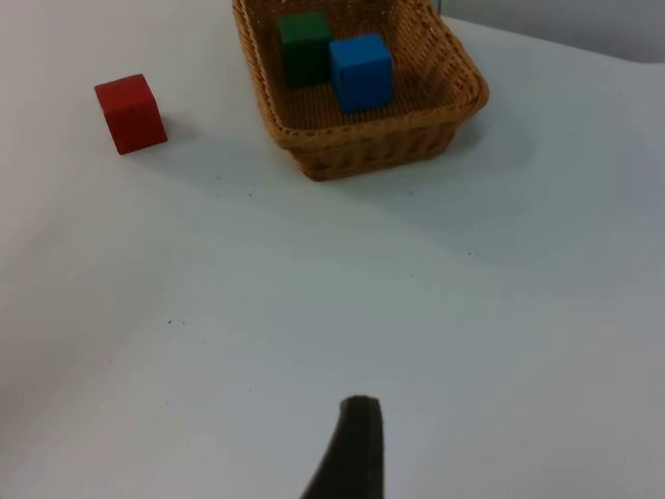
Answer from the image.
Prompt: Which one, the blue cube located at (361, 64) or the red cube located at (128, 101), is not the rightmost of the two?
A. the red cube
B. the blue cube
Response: A. the red cube

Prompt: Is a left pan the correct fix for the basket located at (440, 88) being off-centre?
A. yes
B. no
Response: B. no

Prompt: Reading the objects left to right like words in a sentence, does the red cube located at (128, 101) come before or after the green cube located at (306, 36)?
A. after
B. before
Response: B. before

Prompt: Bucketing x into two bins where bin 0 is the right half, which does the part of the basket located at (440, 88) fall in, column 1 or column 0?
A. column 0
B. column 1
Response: A. column 0

